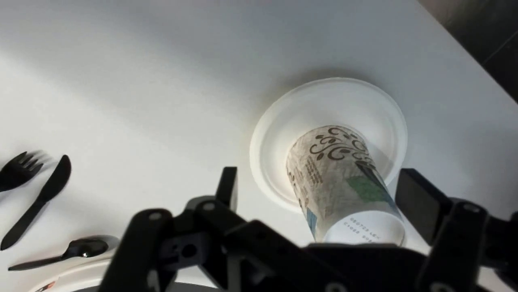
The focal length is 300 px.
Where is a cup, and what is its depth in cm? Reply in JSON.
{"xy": [348, 205], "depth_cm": 19.9}
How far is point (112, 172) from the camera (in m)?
0.30
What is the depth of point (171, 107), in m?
0.27
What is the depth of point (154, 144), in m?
0.29
